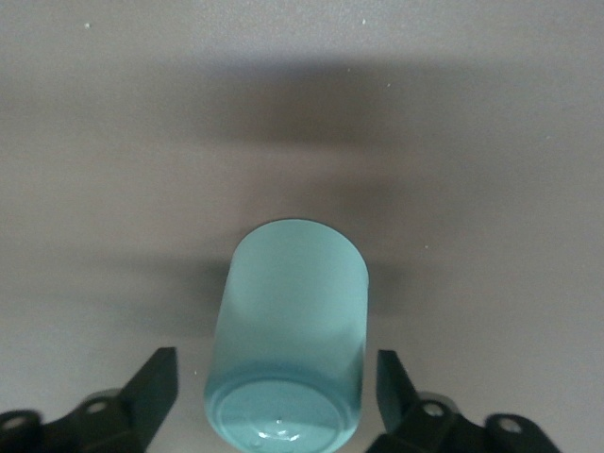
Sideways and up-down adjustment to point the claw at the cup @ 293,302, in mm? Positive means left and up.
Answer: [-7, 35]
